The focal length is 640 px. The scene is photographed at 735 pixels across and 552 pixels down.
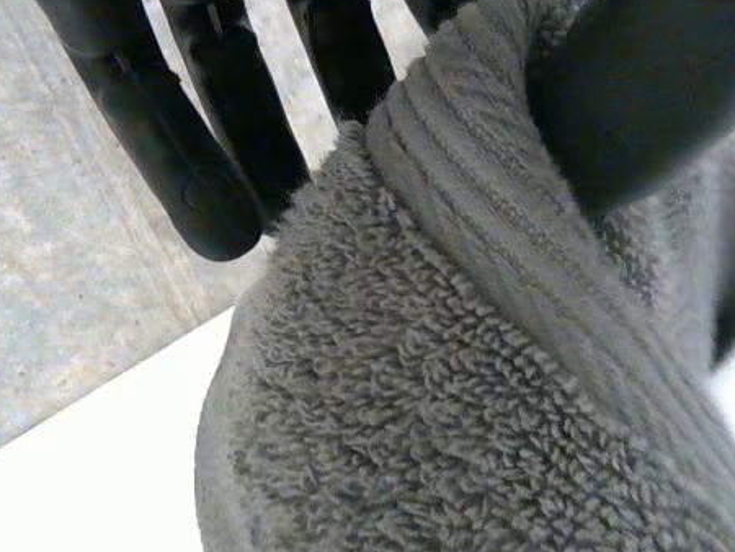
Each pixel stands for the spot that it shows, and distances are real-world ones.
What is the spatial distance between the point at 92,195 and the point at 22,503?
0.28 metres

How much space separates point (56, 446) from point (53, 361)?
0.10 meters

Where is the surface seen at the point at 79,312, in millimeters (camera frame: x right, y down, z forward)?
(-276, 35, 629)

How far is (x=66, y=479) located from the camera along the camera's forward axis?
0.49 meters

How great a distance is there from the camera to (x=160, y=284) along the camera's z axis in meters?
0.67

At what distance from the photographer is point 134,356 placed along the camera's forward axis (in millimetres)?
659

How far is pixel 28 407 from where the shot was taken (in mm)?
614

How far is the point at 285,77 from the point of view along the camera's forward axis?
0.71m

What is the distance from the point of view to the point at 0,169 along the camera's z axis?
585 millimetres

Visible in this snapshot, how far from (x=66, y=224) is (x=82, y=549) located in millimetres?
325

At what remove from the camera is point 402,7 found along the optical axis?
788mm

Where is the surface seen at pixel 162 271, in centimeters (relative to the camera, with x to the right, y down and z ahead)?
(-20.9, -0.5, 66.6)

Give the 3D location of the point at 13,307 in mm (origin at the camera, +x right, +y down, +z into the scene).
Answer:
(-323, 29, 601)

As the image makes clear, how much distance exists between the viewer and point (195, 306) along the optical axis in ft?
2.25

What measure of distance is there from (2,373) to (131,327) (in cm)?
11.7

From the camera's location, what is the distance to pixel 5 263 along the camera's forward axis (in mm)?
594
